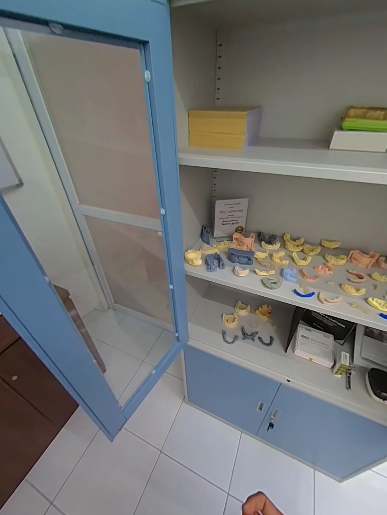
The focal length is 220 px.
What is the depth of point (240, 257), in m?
0.78
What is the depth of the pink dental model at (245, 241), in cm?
86.9
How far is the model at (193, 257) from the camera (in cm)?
78.9
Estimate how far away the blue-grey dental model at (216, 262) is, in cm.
77.8
